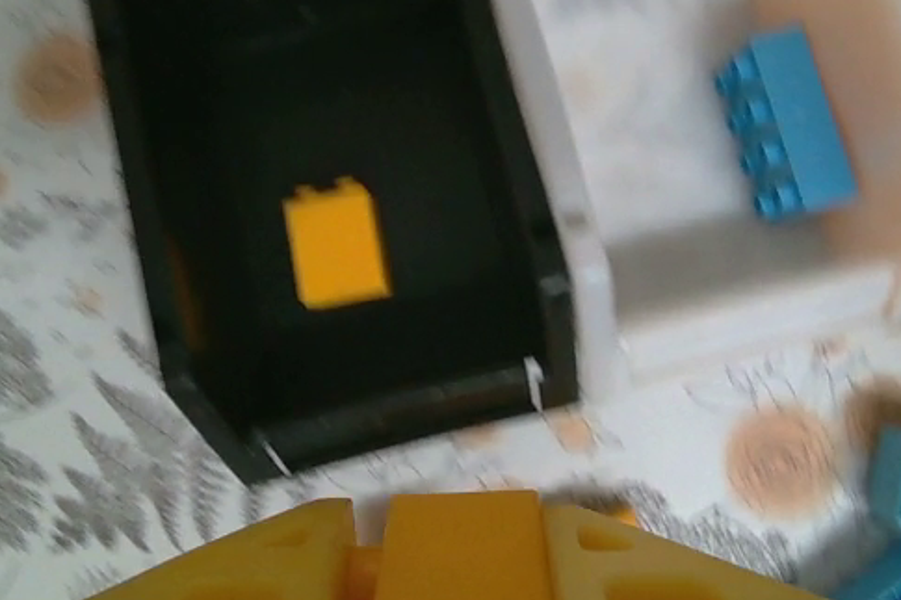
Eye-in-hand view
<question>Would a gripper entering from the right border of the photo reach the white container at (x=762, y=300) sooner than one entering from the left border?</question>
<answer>yes</answer>
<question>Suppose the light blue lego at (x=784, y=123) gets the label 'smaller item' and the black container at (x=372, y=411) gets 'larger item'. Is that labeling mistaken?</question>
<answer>no</answer>
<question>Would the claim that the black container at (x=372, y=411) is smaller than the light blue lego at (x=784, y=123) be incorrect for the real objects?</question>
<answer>yes</answer>
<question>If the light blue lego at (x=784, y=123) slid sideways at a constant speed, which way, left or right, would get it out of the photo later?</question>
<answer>left</answer>
